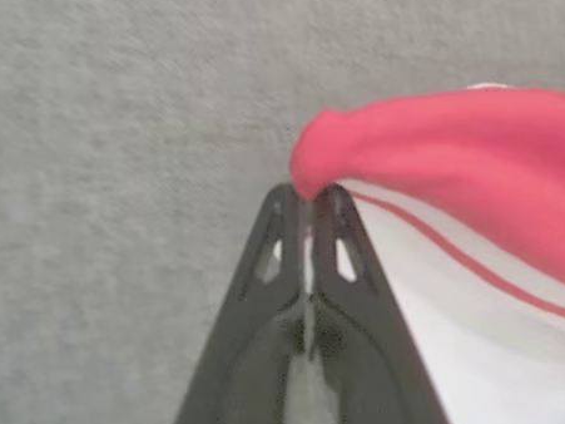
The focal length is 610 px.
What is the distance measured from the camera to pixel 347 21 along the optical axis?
0.155 meters

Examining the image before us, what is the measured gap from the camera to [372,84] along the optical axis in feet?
0.521

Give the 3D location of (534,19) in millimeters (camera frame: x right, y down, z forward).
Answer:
(79, -60, 184)

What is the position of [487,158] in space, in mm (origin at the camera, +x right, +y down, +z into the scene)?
(43, -11, 124)

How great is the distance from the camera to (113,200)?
0.132m

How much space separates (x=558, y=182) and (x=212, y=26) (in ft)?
0.284

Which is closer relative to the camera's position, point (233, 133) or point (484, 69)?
point (233, 133)

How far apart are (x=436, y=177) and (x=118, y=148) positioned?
6.7 cm

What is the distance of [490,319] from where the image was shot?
0.494 feet

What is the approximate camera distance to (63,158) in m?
0.127

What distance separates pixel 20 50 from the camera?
12.3 cm

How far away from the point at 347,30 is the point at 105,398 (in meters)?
0.104

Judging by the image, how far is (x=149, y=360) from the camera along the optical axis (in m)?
0.138

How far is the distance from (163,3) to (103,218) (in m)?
0.050

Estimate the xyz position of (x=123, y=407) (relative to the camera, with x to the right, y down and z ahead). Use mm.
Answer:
(-34, 41, 136)

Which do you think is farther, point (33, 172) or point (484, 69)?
point (484, 69)

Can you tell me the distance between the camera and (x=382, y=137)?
0.113m

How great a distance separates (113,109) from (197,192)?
2.6 centimetres

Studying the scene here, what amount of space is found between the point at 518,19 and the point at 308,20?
74 mm

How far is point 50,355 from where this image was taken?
129 mm
